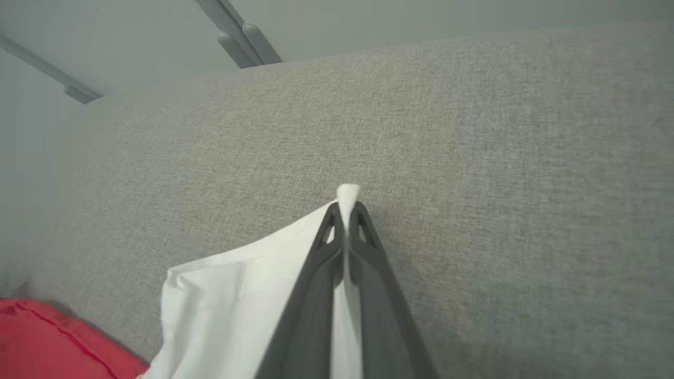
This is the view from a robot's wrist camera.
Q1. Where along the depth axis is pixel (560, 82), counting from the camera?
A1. 0.118 m

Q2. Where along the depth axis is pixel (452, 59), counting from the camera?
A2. 0.150 m

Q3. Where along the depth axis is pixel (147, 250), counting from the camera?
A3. 0.165 m

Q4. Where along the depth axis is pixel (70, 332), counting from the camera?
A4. 0.149 m

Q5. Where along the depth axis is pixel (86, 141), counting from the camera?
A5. 0.303 m

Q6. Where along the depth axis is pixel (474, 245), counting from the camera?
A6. 0.098 m

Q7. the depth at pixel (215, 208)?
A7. 0.159 m

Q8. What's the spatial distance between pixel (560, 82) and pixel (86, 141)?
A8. 0.448 m

